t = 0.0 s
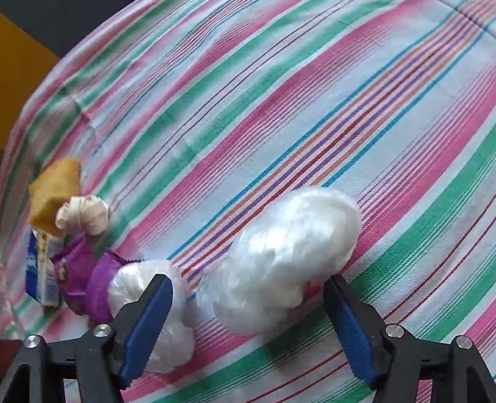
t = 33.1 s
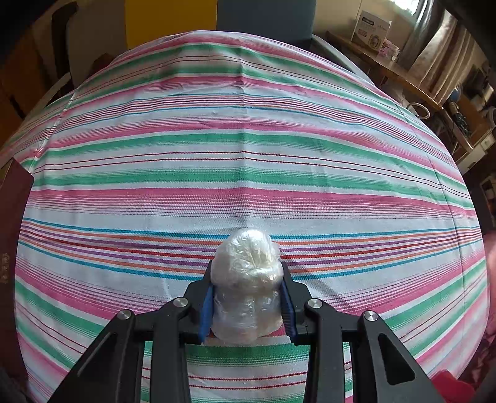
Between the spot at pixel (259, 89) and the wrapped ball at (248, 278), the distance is 233 millimeters.
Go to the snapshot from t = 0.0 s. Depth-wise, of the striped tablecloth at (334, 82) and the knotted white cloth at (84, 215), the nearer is the striped tablecloth.
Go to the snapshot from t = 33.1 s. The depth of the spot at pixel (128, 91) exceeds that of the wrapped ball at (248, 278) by 109 millimeters.
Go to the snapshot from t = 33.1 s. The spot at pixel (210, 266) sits 106 millimeters from the camera.
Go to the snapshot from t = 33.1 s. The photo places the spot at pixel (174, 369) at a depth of 41 millimeters.
